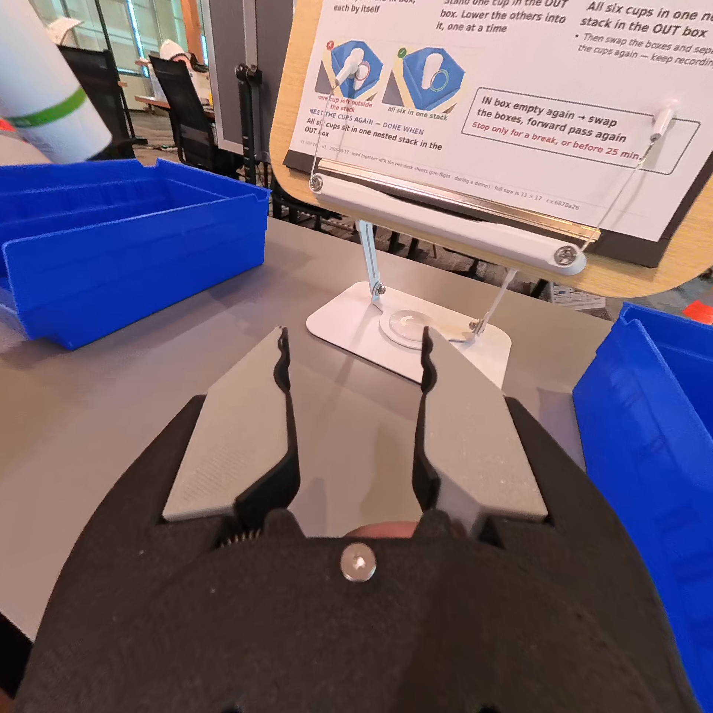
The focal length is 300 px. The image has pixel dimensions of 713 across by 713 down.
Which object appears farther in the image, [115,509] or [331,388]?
[331,388]

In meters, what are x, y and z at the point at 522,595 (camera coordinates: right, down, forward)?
(0.026, 0.037, 0.046)

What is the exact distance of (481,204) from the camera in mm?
213

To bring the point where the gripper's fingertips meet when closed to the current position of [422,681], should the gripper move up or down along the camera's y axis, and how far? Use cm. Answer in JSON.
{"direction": "down", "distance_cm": 5.6}

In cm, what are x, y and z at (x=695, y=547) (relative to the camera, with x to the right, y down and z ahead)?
(15.3, 8.6, 13.5)

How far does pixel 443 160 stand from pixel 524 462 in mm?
225

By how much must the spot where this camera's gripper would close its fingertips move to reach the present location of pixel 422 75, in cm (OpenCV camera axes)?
(4.8, -18.8, 6.3)

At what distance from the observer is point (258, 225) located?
409mm

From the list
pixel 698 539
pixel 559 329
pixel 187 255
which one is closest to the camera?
pixel 698 539

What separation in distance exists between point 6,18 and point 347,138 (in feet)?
0.814

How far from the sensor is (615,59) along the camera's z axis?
0.572 feet

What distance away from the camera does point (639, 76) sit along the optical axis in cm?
17.2

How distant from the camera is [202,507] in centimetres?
6.1

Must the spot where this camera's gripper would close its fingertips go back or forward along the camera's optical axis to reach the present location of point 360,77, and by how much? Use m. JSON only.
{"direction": "forward", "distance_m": 0.080}

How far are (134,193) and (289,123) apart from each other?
31.7cm

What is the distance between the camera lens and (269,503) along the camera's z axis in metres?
0.069

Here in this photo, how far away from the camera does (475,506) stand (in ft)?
0.204

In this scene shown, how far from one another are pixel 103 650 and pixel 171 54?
3.817 m

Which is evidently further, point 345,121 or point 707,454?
point 345,121

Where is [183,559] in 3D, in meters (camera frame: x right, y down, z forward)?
(-0.031, 0.036, 0.053)

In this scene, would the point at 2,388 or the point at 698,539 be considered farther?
the point at 2,388

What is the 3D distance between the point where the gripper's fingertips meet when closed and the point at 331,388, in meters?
0.136

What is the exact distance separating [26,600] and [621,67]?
1.395ft

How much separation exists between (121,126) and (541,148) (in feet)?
6.911

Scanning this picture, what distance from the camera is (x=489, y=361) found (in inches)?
13.43

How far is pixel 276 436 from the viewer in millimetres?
77

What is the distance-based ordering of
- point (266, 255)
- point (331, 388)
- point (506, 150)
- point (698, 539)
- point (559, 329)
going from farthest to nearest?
1. point (266, 255)
2. point (559, 329)
3. point (331, 388)
4. point (506, 150)
5. point (698, 539)
